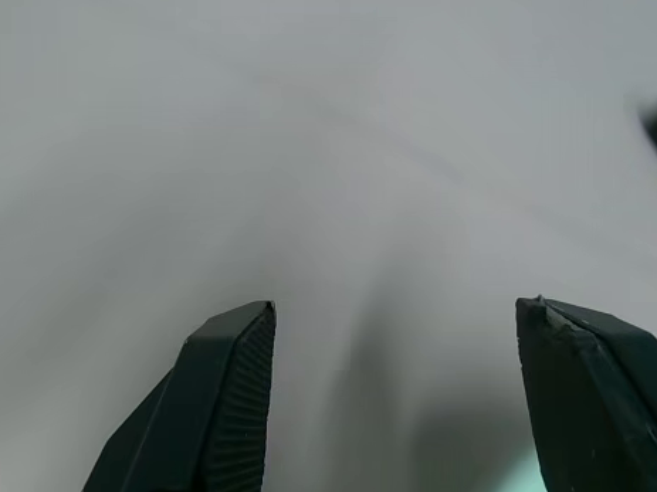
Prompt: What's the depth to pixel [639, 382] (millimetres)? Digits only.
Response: 64

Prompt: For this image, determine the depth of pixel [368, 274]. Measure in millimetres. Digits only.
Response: 205

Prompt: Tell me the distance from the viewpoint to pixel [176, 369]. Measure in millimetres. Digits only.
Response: 71

